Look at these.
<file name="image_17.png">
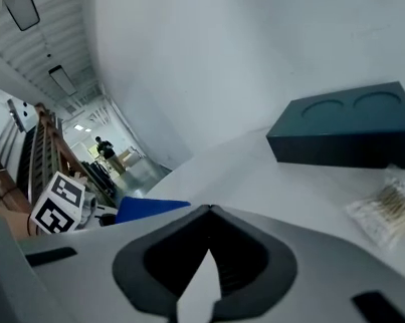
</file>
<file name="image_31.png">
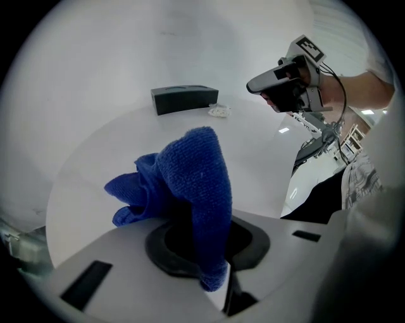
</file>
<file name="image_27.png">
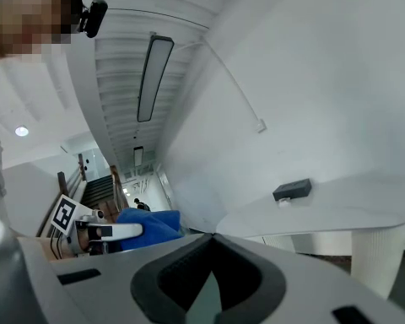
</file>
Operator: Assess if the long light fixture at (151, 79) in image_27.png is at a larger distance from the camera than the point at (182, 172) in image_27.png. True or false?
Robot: False
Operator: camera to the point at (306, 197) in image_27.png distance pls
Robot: That's 60.9 centimetres.
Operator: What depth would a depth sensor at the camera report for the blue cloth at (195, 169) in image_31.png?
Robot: 6.1 centimetres.
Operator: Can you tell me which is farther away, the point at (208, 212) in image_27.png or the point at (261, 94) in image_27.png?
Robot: Farther: the point at (208, 212) in image_27.png
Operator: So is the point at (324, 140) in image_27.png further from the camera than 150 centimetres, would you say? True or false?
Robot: False
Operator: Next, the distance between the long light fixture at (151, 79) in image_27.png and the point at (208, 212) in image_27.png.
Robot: I get 202.8 centimetres.
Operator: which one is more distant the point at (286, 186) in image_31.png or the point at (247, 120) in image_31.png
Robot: The point at (247, 120) in image_31.png is more distant.
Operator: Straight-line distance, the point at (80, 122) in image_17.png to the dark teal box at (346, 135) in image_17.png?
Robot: It's about 506.5 centimetres.
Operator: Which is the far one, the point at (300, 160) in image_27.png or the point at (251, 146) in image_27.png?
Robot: I'd go with the point at (251, 146) in image_27.png.
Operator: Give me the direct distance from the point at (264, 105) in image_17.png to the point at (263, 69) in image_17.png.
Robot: They're about 11.5 centimetres apart.
